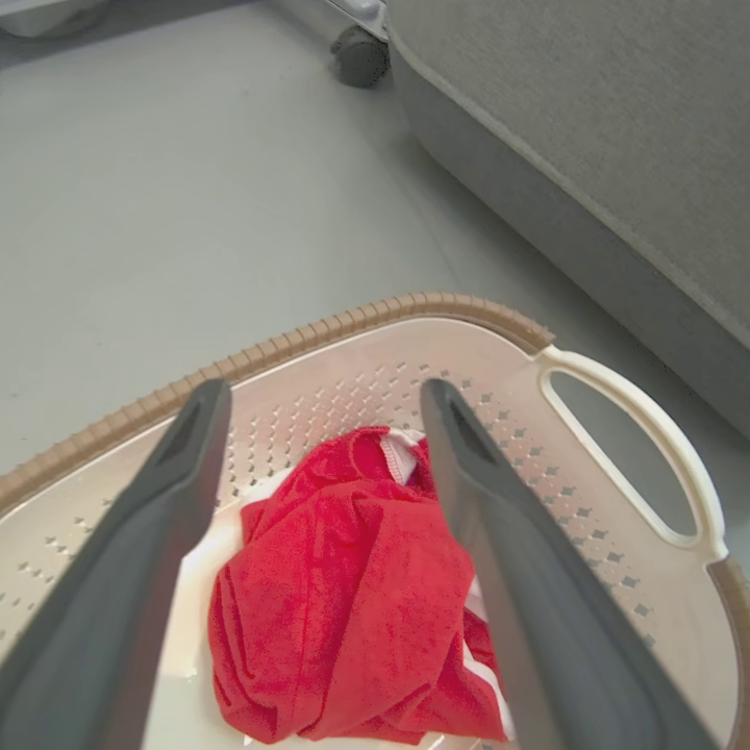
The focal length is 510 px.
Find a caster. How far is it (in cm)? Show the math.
Location: (359, 50)
Edges: (339, 37), (380, 78)
Apparent size = √((380 - 339)² + (78 - 37)²) = 58 px
True size ≈ 6.2 cm
Distance = focal length × true size / apparent size = 510 × 6.2 / 58 = 54.5 cm
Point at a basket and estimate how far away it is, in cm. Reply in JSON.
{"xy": [327, 381], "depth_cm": 26.2}
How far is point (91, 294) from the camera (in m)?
0.397
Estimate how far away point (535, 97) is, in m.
0.338
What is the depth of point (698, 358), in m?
0.346
